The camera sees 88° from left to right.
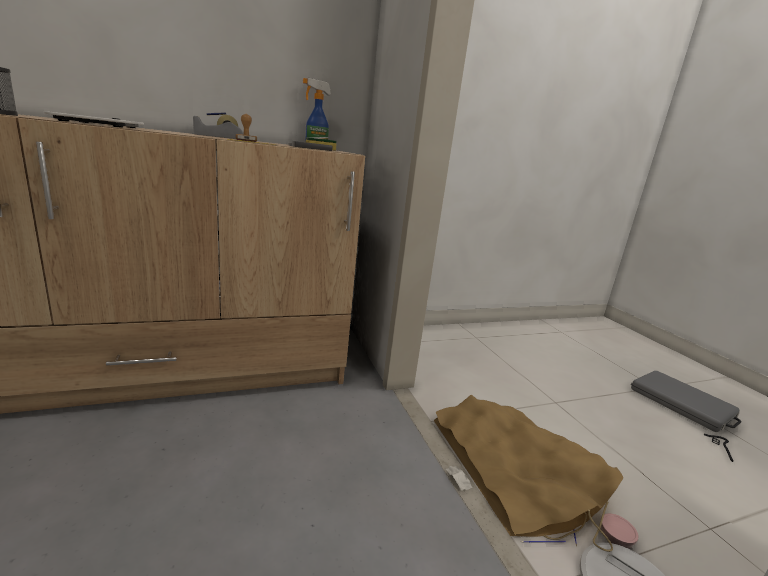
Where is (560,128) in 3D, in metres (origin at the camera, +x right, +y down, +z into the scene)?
(0.832, -0.751, 1.877)

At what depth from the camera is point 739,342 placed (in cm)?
178.1

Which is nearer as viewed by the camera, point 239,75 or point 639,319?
point 239,75

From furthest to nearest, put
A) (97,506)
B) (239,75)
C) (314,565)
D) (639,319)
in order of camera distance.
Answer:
(639,319)
(239,75)
(97,506)
(314,565)

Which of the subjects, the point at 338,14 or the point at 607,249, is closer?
the point at 338,14

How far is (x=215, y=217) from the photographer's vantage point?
1072 mm

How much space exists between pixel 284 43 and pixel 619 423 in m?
1.757

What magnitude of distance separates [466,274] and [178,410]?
1.364 meters

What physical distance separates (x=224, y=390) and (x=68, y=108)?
1012 mm

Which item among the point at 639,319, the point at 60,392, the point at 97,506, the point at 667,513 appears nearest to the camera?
the point at 97,506

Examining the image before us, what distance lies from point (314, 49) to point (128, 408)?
1331 mm

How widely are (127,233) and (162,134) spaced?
265 mm

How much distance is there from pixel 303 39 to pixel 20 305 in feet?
3.869

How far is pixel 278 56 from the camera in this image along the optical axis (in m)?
1.391

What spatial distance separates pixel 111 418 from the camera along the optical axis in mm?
1129

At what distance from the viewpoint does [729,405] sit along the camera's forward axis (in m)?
1.481

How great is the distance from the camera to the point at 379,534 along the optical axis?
34.66 inches

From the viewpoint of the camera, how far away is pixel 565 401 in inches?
58.07

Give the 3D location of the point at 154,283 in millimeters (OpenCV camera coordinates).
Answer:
(-620, -12, 1076)

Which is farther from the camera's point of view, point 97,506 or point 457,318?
point 457,318

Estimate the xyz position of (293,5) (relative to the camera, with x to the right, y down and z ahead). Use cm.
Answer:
(-30.8, -96.1, 135.5)

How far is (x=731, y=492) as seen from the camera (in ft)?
3.689

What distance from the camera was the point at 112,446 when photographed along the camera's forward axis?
103.3 centimetres
